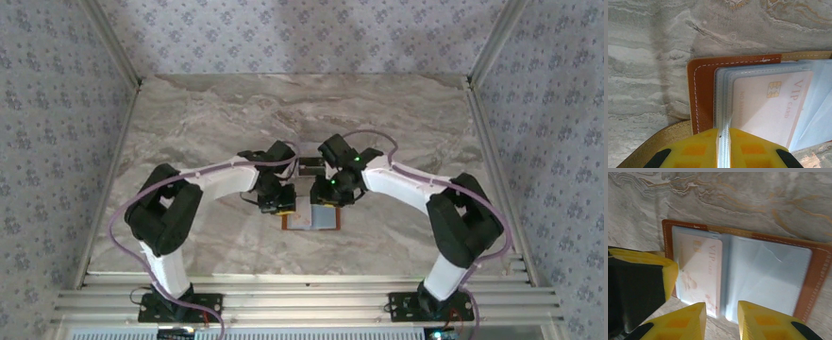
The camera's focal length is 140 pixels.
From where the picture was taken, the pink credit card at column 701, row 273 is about 14.3 cm away.
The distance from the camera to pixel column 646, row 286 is 10.9 cm.
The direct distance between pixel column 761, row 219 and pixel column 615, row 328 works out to 14.4 cm.
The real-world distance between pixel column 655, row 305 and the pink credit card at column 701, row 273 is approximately 5.1 cm.
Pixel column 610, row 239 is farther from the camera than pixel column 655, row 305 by 9.7 cm.
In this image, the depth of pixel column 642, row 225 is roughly 17.5 cm.
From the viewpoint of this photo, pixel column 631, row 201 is 16.9 cm away.
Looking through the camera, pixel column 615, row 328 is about 10.6 cm away.
